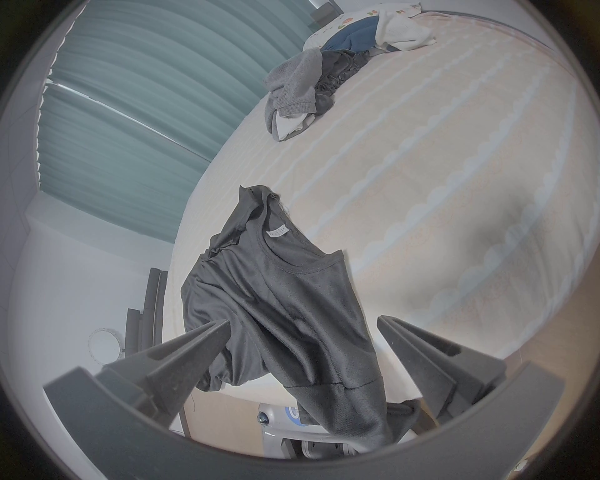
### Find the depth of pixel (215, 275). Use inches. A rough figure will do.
13 inches

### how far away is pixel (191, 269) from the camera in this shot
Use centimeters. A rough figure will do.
55 centimeters

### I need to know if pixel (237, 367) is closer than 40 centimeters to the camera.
yes

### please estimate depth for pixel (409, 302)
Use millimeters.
119 millimeters

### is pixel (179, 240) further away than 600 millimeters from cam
yes

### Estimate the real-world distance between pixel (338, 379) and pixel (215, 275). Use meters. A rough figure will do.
0.31 meters

